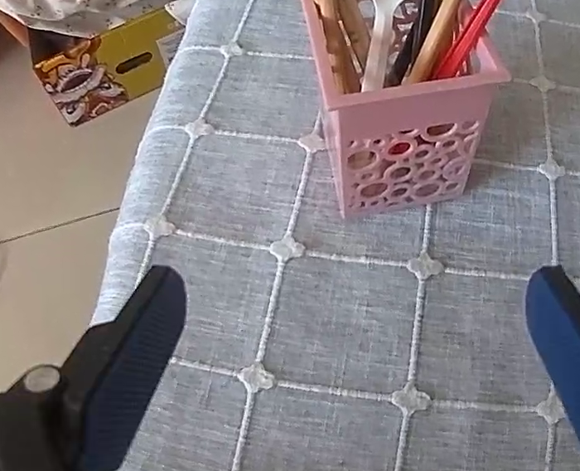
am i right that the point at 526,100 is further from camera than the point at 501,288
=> yes
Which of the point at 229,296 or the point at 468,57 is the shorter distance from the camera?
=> the point at 468,57
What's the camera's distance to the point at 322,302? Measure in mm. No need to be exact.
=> 253 mm
